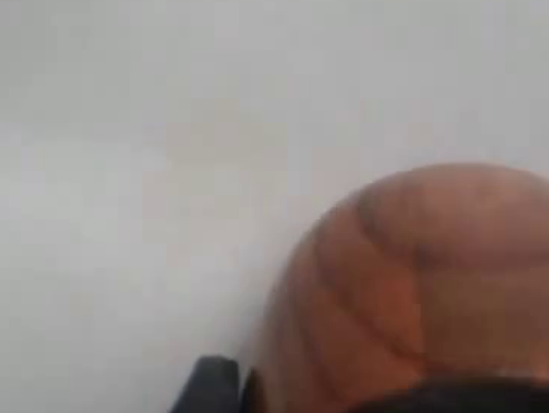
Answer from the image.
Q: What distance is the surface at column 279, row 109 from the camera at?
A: About 18.1 cm.
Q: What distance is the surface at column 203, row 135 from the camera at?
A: About 18.3 cm.
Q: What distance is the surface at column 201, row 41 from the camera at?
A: About 17.6 cm.
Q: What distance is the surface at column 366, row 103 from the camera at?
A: About 18.1 cm.
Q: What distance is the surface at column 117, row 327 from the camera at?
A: About 19.7 cm.
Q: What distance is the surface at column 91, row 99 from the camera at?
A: About 18.0 cm.
